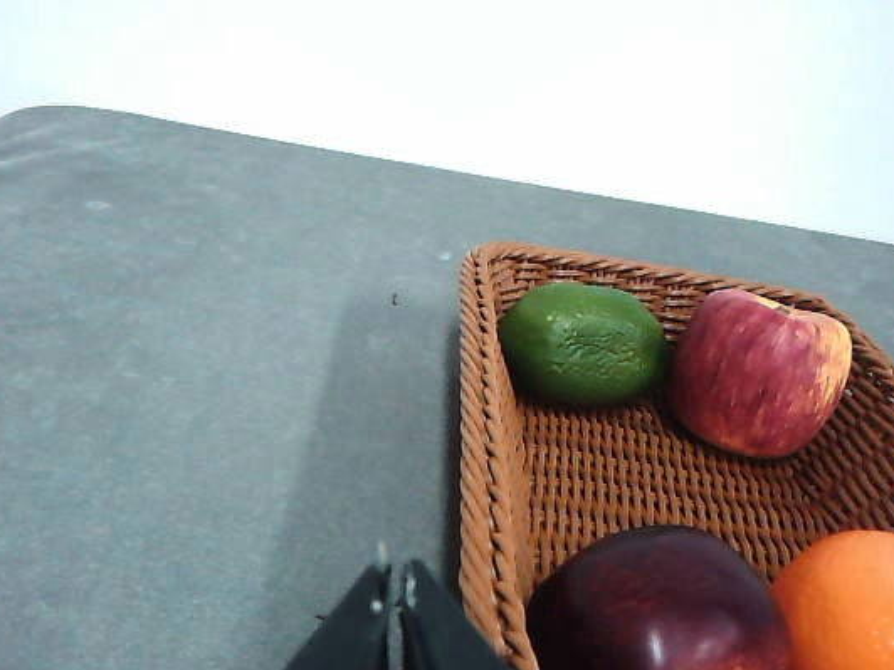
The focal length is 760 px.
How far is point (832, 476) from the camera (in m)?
0.337
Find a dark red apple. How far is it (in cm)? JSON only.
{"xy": [661, 635], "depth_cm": 19.1}
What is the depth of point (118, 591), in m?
0.256
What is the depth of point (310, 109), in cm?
70.3
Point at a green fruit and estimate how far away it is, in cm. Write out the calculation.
Location: (583, 340)
Edges: (578, 404), (587, 284)
Size in the image = sqrt((587 - 578)^2 + (404 - 284)^2) = 120 px
Physical size: about 5.6 cm
Distance = focal length * physical size / size in the image = 760 * 5.6 / 120 = 35.5 cm
